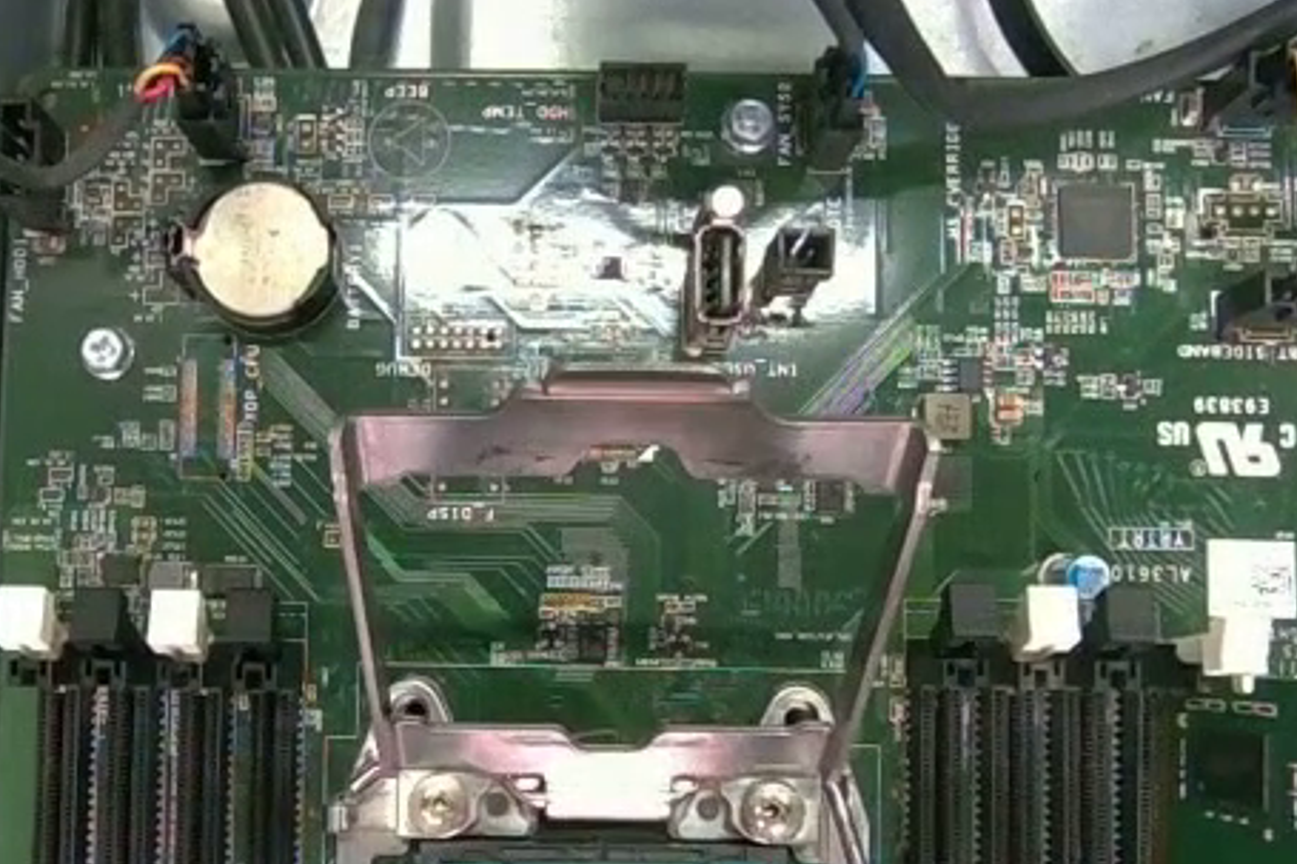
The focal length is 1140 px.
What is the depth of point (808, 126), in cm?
16.7
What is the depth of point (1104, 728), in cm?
15.9
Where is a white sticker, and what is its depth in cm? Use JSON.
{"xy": [1249, 574], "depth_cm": 16.4}
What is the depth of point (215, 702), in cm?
16.1
